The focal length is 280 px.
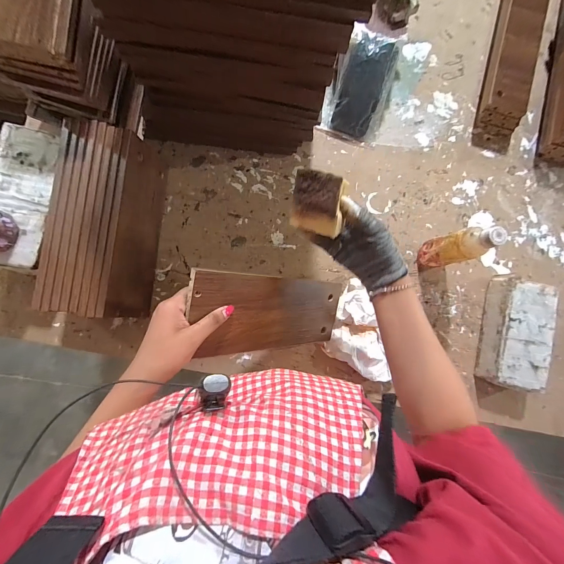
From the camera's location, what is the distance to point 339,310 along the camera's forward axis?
0.544 metres

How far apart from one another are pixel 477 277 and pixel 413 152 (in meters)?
0.308

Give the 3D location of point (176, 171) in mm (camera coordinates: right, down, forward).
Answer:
(-211, -221, 559)

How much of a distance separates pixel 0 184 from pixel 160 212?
22.8 cm

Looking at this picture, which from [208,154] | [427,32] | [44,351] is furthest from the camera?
[44,351]

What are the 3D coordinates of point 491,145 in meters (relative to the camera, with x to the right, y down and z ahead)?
(0.478, -0.311, 0.636)

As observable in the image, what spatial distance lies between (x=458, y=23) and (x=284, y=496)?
0.967 metres

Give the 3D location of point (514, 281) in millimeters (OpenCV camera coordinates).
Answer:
(453, -1, 544)

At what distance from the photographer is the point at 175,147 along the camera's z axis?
22.52 inches

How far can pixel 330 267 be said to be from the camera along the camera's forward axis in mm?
573

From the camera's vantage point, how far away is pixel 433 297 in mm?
591

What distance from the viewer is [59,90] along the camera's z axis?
0.414 meters

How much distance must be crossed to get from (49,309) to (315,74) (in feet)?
1.697

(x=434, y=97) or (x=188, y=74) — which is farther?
(x=434, y=97)

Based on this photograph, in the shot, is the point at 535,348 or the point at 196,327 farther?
the point at 535,348

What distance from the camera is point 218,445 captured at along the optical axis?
20.5 centimetres

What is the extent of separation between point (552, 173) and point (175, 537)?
0.912m

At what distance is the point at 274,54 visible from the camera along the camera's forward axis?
401 millimetres

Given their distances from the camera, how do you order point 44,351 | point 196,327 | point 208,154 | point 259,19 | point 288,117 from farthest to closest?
1. point 44,351
2. point 208,154
3. point 288,117
4. point 259,19
5. point 196,327

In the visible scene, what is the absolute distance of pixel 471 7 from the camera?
0.654m

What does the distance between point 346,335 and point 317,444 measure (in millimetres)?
351

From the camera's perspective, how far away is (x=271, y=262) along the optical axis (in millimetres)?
560

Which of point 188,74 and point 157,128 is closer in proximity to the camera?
point 188,74
